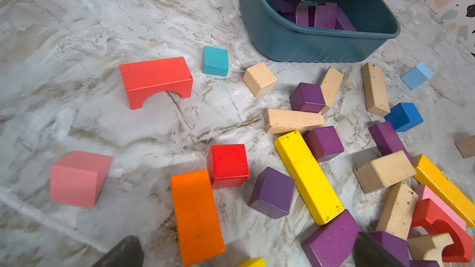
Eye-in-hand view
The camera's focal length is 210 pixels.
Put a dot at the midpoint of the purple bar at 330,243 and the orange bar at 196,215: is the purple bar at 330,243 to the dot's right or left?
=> right
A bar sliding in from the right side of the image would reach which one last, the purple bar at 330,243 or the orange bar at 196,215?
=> the orange bar
